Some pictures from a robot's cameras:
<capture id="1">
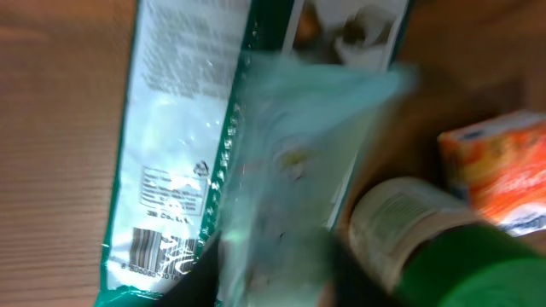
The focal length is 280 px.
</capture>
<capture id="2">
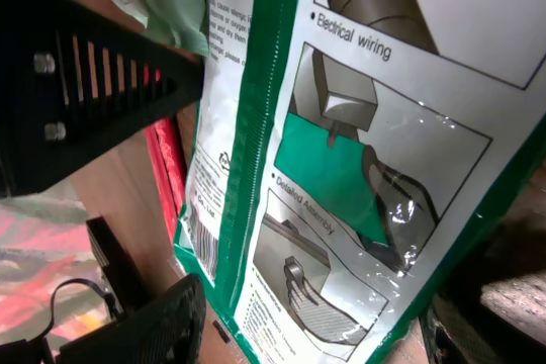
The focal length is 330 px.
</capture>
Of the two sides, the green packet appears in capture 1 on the left.
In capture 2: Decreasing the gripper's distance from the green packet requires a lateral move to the right.
